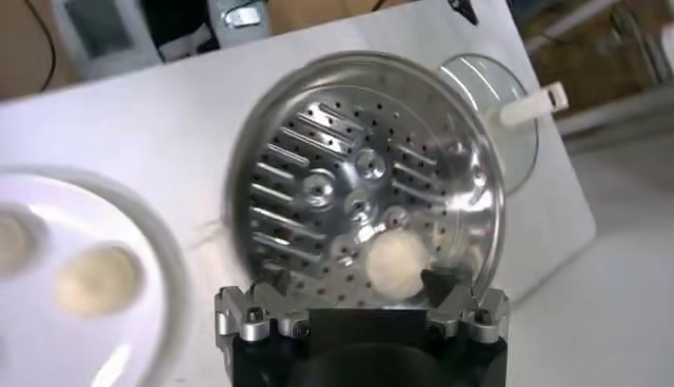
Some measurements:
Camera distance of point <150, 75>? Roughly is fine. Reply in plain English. Looks like 472 millimetres.
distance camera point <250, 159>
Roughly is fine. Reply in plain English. Roughly 345 millimetres.
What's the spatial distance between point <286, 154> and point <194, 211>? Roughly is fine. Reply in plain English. Roughly 185 millimetres in a straight line.
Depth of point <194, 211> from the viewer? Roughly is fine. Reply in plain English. 472 millimetres or so.
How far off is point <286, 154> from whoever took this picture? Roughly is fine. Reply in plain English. About 373 millimetres from the camera.
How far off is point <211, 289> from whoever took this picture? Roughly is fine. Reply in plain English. About 469 millimetres from the camera.
